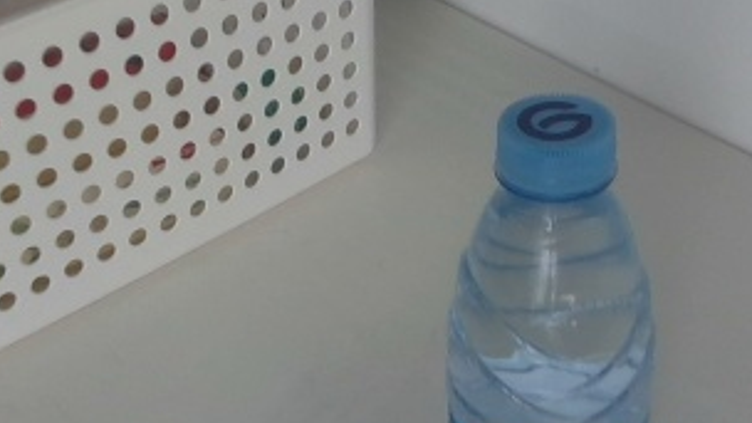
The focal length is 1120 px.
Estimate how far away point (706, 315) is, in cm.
46.9
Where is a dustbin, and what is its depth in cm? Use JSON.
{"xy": [85, 92], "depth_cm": 43.9}
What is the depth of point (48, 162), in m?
0.444
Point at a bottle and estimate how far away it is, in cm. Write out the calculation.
Position in the image: (550, 354)
Edge pixels: (448, 324), (650, 335)
Span in pixels = sqrt((650 - 448)^2 + (335 - 324)^2) = 202 px
True span: about 5.9 cm
Distance from the camera = focal length * true span / span in pixels = 1120 * 5.9 / 202 = 32.7 cm
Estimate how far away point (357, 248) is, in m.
0.523
